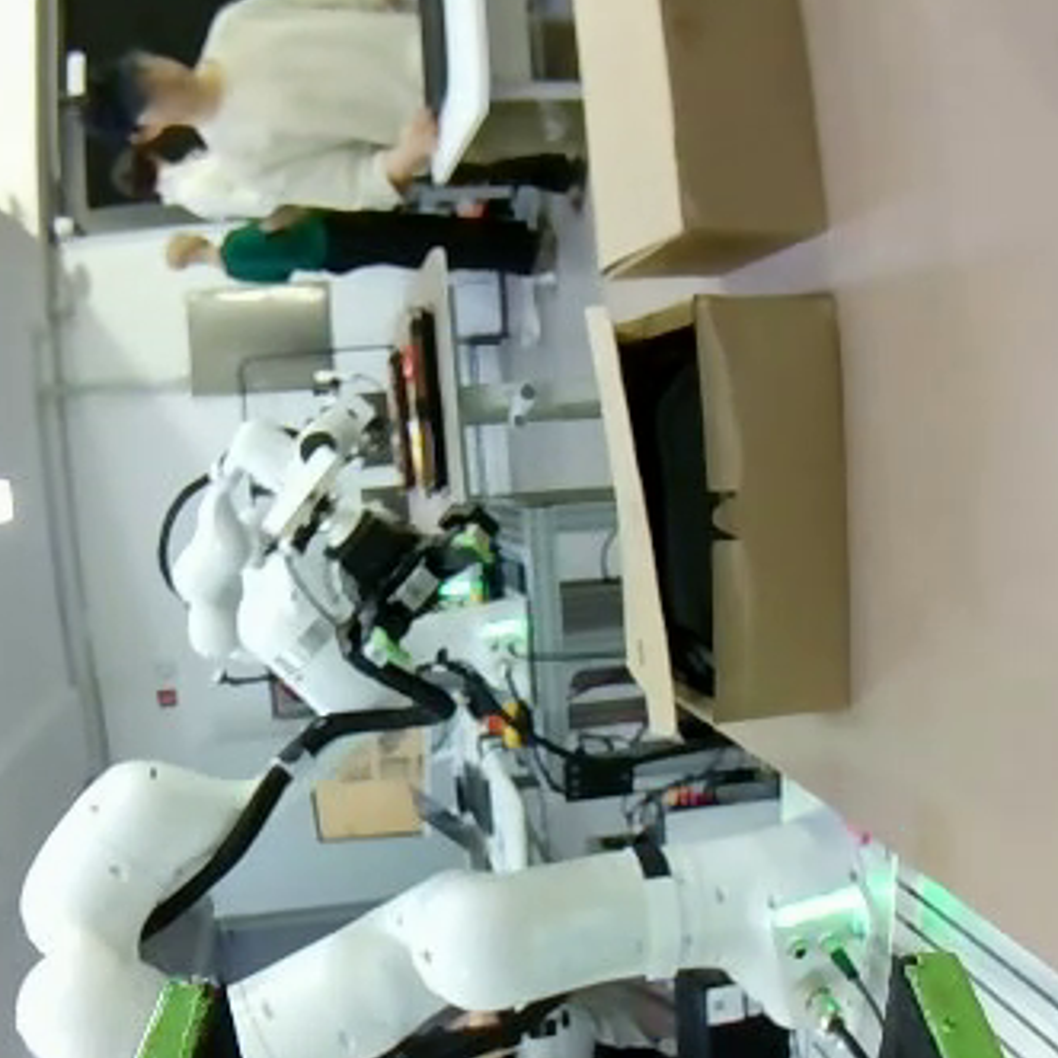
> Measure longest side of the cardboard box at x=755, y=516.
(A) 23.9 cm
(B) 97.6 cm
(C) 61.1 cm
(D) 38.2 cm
A
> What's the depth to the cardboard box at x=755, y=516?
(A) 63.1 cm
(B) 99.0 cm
A
